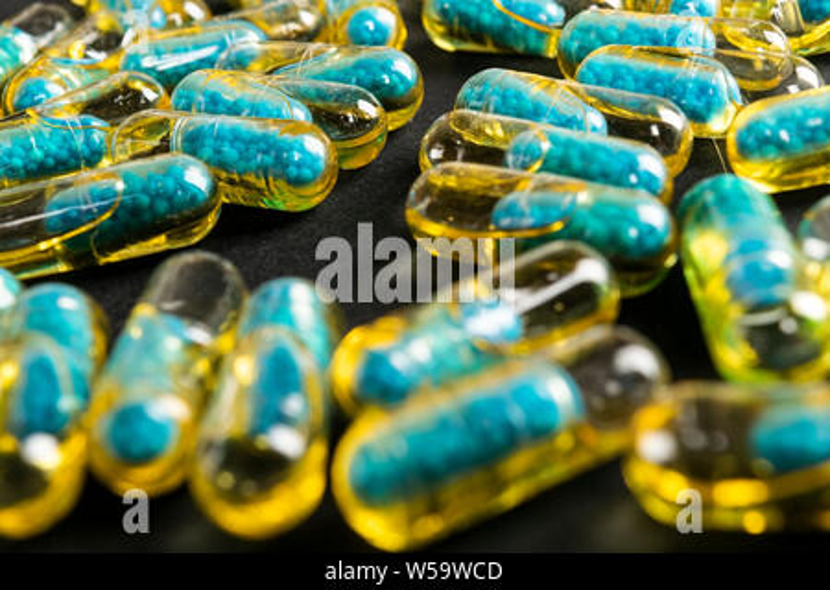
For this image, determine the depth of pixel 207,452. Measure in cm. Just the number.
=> 8.5
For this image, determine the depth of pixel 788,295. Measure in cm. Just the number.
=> 9.1
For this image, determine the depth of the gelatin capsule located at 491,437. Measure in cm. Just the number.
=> 8.3
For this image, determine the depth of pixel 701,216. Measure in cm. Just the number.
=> 9.9
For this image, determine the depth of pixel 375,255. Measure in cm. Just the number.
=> 10.8
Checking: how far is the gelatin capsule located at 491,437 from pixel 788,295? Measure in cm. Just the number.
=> 1.9
